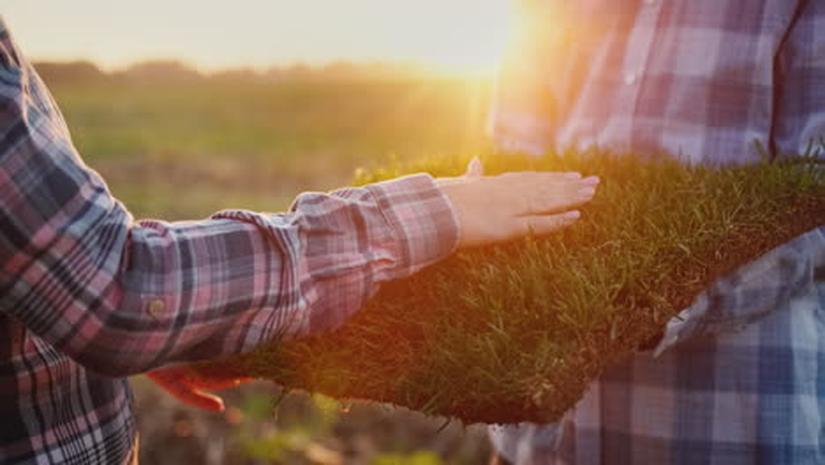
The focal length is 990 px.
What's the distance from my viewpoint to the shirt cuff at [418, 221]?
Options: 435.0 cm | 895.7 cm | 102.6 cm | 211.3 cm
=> 102.6 cm
